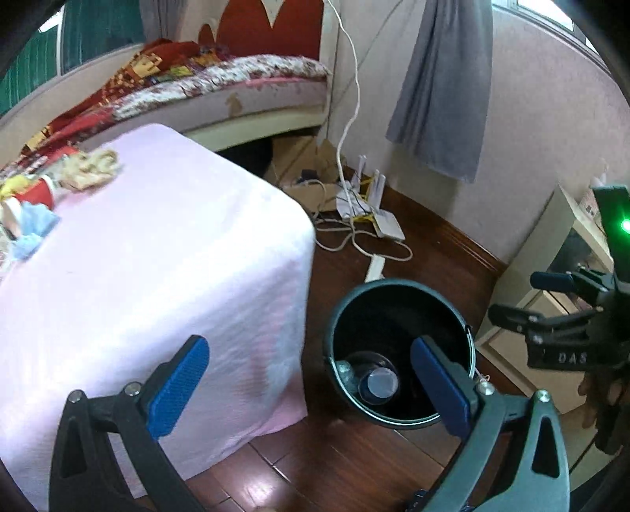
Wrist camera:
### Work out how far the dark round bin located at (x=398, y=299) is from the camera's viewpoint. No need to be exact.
From the lens, the dark round bin located at (x=398, y=299) is about 41 cm away.

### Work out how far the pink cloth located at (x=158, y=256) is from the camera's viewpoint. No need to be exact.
From the lens, the pink cloth located at (x=158, y=256) is about 13 cm away.

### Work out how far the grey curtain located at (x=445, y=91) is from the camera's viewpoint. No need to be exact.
From the lens, the grey curtain located at (x=445, y=91) is about 42 cm away.

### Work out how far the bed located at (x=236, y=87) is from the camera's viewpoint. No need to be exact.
From the lens, the bed located at (x=236, y=87) is about 56 cm away.

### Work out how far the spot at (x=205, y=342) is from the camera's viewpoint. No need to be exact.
From the lens, the spot at (x=205, y=342) is about 11 cm away.

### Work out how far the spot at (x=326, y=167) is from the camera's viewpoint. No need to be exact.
From the lens, the spot at (x=326, y=167) is about 93 cm away.

